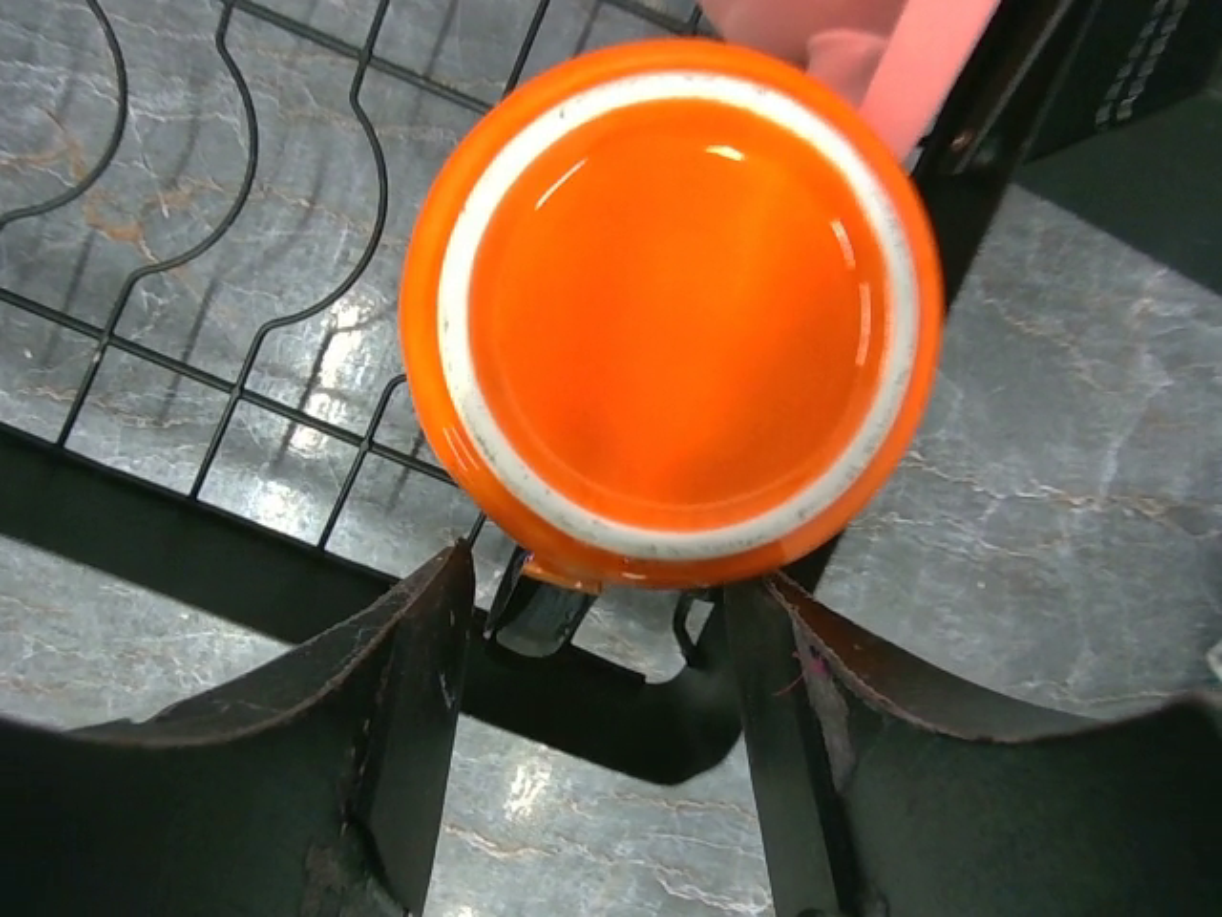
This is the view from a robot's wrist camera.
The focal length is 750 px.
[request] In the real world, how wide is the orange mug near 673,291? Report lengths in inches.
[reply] 3 in
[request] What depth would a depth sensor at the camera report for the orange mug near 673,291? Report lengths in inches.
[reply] 4 in
